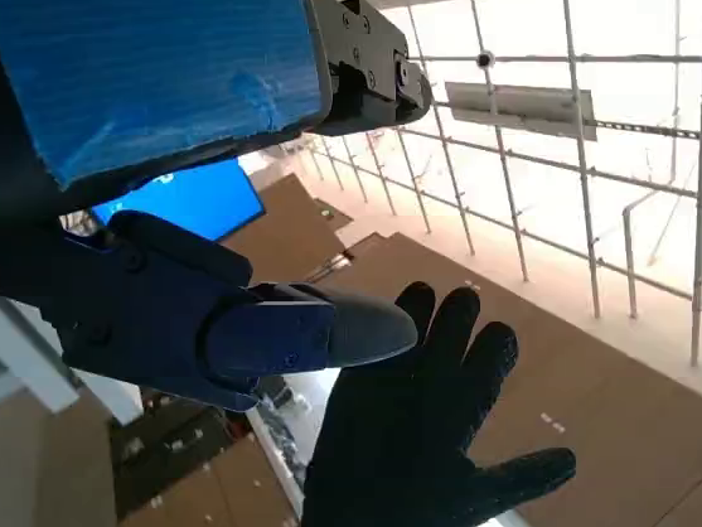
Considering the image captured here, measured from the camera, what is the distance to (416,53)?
3.535 meters

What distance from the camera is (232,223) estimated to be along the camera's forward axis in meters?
1.303

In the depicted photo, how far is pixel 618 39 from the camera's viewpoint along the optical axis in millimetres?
2307

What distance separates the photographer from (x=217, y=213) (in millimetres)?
1274
